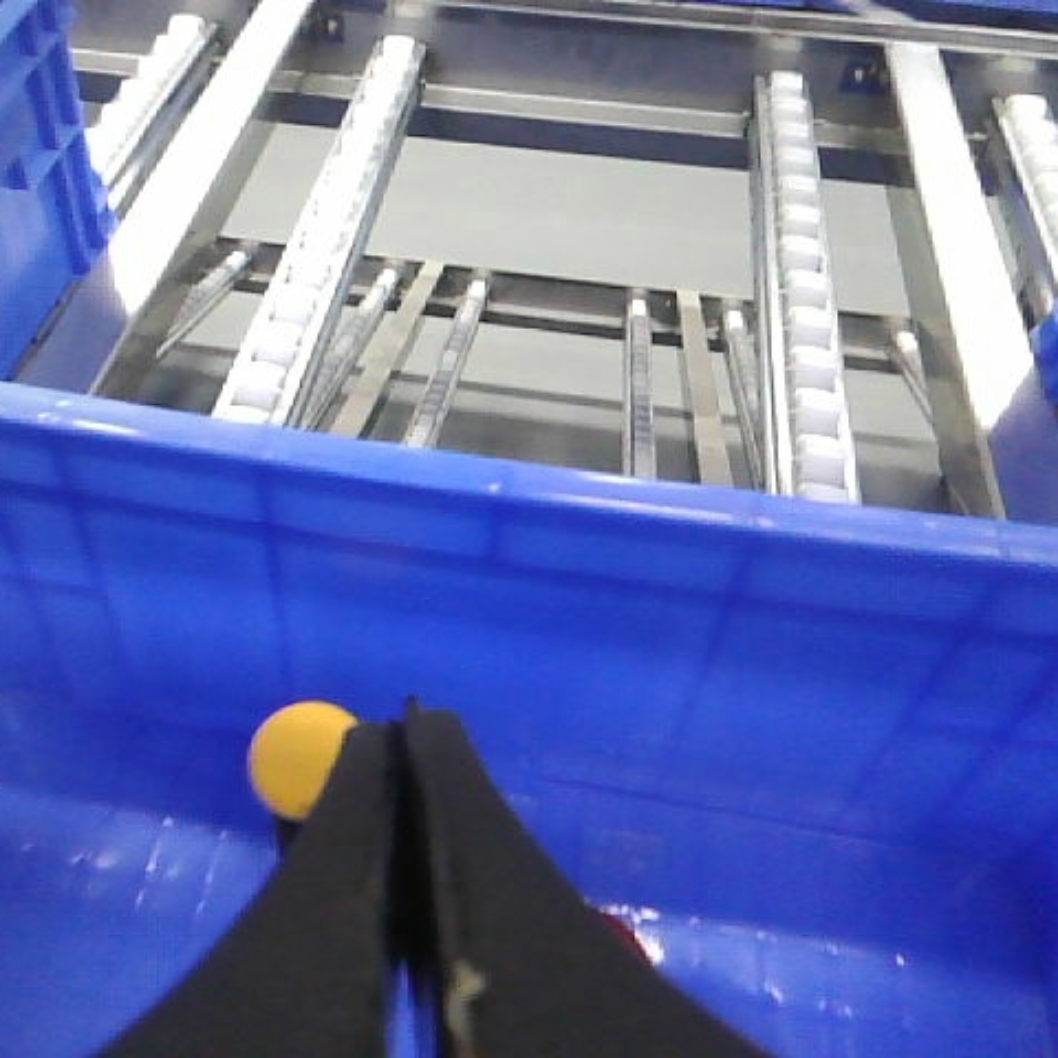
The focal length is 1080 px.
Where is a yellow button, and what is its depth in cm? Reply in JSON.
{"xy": [294, 748], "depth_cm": 33.8}
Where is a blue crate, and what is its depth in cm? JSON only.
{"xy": [1, 618], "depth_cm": 40.1}
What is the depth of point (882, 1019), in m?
0.358
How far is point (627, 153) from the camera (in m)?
0.898
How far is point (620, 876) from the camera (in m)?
0.390
